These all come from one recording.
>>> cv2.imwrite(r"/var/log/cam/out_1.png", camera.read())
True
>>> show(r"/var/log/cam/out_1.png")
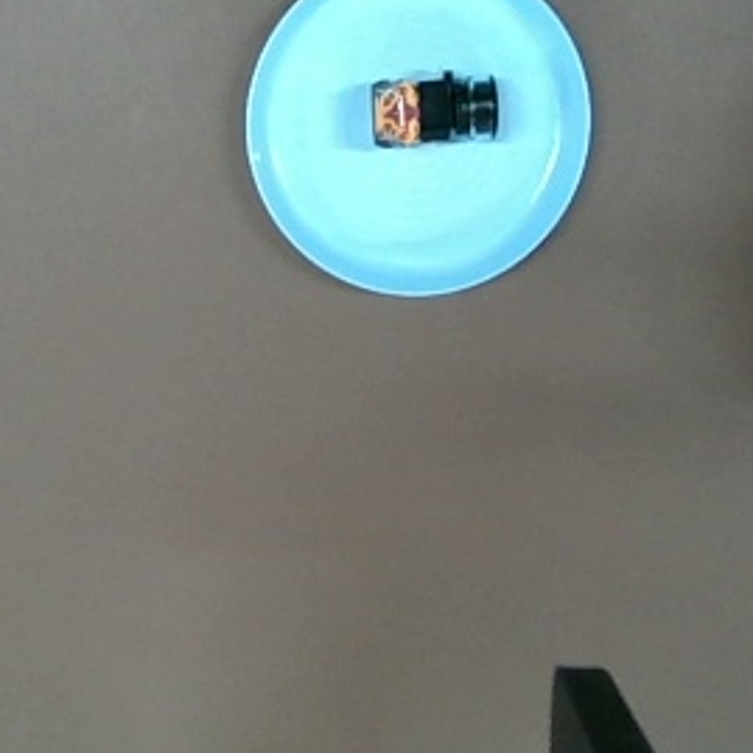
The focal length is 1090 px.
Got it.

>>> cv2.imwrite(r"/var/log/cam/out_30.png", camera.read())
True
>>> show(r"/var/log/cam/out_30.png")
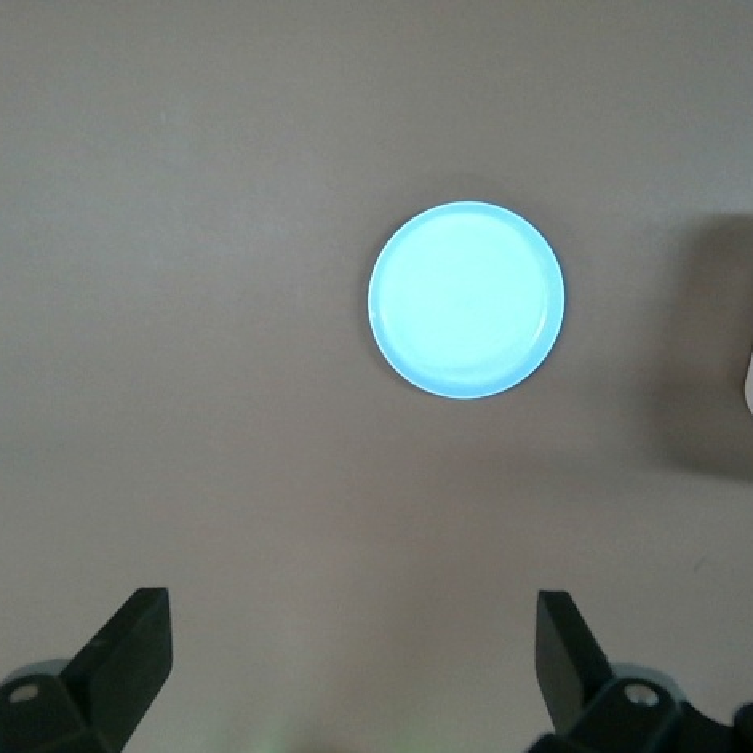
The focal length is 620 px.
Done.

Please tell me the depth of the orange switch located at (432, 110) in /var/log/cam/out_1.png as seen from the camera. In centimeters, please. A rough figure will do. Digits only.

58

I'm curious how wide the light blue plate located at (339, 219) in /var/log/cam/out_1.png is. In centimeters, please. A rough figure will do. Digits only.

19

